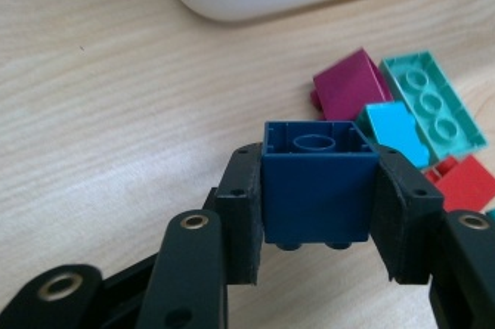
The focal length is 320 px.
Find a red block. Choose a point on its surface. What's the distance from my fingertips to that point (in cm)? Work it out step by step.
Where the fingertips would meet: pixel (309, 173), depth ≈ 11.4 cm
Red block: pixel (467, 185), depth ≈ 12.9 cm
Forward = object depth − fingertip depth = 12.9 − 11.4 = 1.5 cm
Right of the fingertips ≈ 6.5 cm
Down from the fingertips ≈ 0.6 cm
Total distance = √(forward² + right² + down²) = √(1.5² + 6.5² + 0.6²) = 6.7 cm
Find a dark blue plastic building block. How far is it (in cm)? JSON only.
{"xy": [319, 155], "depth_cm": 8.8}
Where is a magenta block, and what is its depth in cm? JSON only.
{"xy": [350, 84], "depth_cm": 15.1}
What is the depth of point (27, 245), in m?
0.126
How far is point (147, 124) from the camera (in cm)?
15.4
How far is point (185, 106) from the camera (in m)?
0.161
